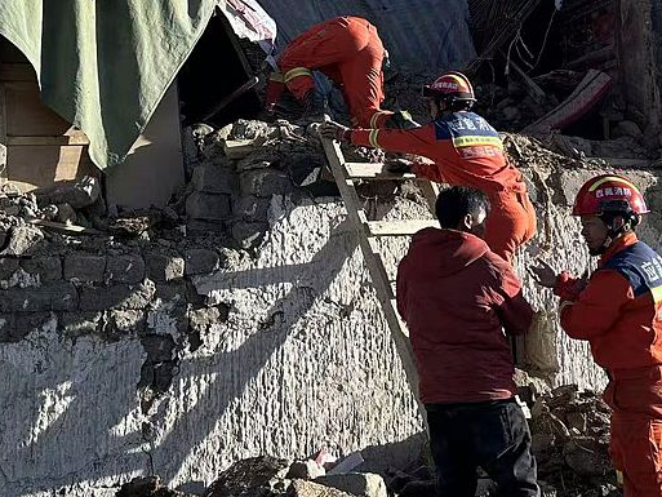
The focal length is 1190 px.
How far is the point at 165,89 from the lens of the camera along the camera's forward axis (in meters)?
6.27

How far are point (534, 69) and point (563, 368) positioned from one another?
2595mm

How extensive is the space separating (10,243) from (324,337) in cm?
165

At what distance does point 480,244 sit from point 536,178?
2.33 meters

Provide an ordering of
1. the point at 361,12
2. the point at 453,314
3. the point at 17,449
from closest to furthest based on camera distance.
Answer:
the point at 453,314 < the point at 17,449 < the point at 361,12

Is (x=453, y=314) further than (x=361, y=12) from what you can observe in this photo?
No

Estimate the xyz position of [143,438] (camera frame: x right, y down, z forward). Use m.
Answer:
(-0.89, 0.90, 5.67)

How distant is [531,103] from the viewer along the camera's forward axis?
8.18m

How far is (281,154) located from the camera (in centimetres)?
615

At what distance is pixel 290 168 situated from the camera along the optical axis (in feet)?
20.2

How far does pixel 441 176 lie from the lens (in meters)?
5.82

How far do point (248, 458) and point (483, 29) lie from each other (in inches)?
176

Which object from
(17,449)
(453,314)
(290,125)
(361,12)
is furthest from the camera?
(361,12)

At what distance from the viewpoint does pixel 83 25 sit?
6015 millimetres

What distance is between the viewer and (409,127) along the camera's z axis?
19.1ft

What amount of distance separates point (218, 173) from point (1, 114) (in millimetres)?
1156

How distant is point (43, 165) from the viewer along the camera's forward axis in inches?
241

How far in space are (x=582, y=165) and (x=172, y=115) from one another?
2439 millimetres

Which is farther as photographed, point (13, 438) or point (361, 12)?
point (361, 12)

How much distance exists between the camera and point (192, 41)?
6.42 m

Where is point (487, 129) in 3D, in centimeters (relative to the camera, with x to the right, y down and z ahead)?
(74, -57, 575)

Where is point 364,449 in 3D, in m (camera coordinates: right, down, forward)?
(0.16, 1.01, 6.12)

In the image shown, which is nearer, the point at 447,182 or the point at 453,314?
the point at 453,314
